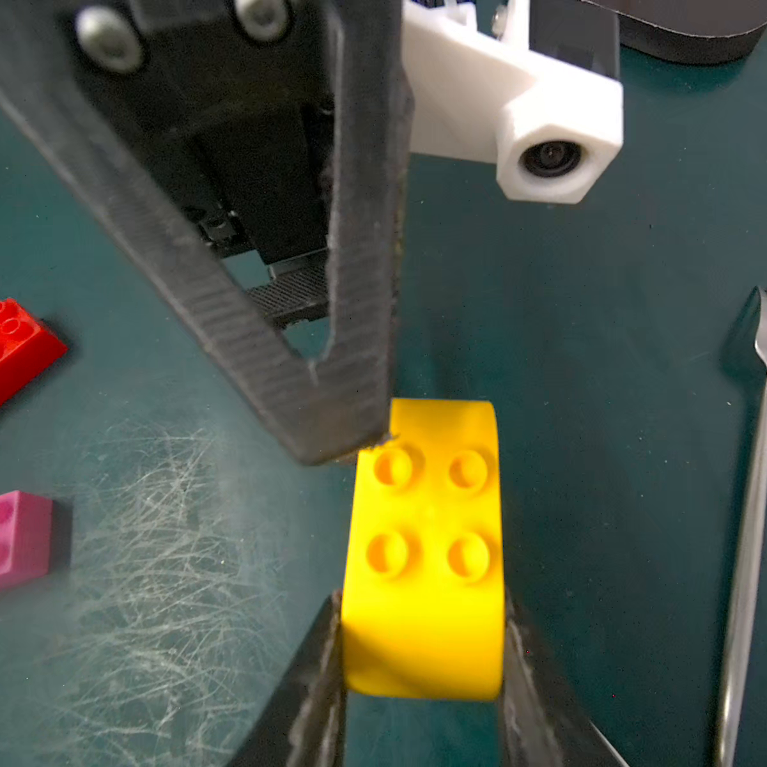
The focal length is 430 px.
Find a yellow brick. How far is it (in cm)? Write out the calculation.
Position in the image: (424, 563)
Edge pixels: (349, 546), (501, 552)
Size in the image = sqrt((501 - 349)^2 + (552 - 546)^2) = 152 px
Actual size ≈ 3.1 cm
Depth = focal length * actual size / size in the image = 430 * 3.1 / 152 = 8.8 cm
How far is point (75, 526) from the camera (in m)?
0.20
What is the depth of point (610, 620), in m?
0.18
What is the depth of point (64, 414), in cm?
21.9
